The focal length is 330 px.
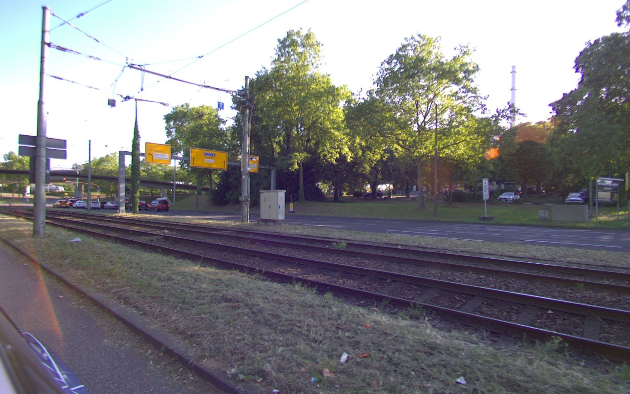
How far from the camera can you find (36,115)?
38.0 ft

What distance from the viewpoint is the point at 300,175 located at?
43520mm

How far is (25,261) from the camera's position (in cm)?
758

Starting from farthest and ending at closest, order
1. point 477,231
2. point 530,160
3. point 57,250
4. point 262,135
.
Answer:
point 530,160, point 262,135, point 477,231, point 57,250

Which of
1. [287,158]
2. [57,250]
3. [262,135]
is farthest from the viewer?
[287,158]

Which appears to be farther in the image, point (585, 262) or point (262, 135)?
point (262, 135)

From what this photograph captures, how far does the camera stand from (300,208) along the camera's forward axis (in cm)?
4188

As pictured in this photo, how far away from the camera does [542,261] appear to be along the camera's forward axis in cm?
804

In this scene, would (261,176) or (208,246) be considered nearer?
(208,246)

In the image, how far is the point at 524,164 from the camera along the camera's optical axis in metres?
56.6

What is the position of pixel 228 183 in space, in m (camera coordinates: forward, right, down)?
(52.34, -12.98, -1.92)

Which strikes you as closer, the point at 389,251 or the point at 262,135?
the point at 389,251

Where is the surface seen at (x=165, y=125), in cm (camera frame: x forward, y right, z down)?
(6760, -2981, -1405)

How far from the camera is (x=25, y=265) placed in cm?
727

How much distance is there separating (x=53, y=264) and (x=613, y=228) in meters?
27.0

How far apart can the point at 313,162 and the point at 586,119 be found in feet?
103

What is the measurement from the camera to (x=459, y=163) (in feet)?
126

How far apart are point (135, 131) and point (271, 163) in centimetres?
2176

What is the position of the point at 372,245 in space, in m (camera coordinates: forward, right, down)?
(11.17, 2.13, 1.63)

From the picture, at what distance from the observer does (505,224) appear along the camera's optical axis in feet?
76.6

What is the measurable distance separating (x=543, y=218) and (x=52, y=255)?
1086 inches

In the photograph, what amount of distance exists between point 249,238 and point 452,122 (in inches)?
859

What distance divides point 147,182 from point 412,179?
185ft
